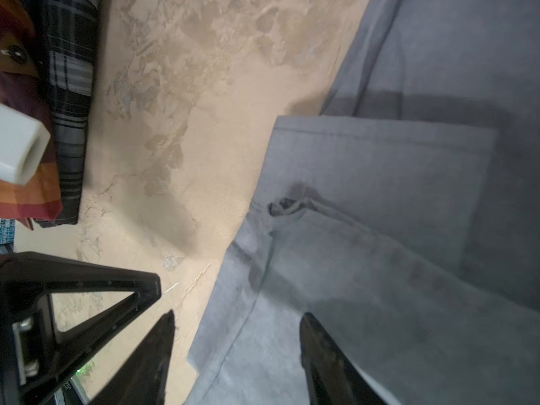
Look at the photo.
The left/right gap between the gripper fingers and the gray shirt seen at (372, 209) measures 2.2 inches right.
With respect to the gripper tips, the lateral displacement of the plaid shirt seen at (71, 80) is 6.1 inches left.
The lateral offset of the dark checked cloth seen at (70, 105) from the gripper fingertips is 6.3 inches left.
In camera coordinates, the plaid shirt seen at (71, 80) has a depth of 8.5 inches.
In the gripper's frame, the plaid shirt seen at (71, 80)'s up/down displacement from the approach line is 3.3 inches up.
